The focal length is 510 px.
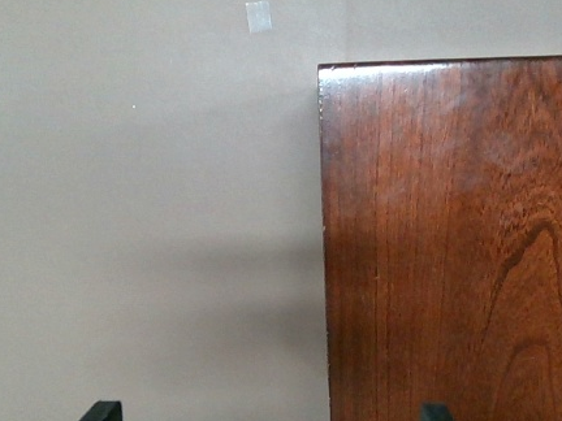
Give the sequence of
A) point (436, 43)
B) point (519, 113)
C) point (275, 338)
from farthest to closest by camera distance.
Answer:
point (275, 338)
point (436, 43)
point (519, 113)

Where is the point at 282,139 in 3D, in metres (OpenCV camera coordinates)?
(0.003, -0.077, 0.558)

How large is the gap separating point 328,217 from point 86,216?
1.127 ft

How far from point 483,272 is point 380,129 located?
0.128 meters

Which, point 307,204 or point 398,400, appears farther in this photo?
point 307,204

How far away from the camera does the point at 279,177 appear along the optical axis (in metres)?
0.564

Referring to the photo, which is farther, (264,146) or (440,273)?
(264,146)

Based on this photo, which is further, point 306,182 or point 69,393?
point 69,393

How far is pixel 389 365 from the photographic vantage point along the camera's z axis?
37.1 cm

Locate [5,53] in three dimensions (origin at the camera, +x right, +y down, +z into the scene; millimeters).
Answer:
(-298, -170, 561)

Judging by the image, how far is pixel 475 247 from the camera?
0.354m

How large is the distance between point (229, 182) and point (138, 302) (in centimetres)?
18.0

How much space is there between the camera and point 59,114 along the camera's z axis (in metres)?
0.568

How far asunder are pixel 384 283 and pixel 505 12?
1.141 feet

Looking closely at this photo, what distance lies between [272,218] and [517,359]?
296 mm

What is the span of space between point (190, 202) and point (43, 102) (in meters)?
0.194

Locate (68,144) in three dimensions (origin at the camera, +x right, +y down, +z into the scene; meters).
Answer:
(-0.236, -0.073, 0.573)

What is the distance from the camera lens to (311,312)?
58.6 centimetres

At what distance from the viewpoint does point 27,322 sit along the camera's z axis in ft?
2.001

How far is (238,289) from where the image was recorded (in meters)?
0.588

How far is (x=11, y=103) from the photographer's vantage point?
57.0 centimetres

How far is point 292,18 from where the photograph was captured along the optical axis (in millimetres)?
537

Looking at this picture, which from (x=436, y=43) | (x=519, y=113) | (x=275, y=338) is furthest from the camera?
(x=275, y=338)
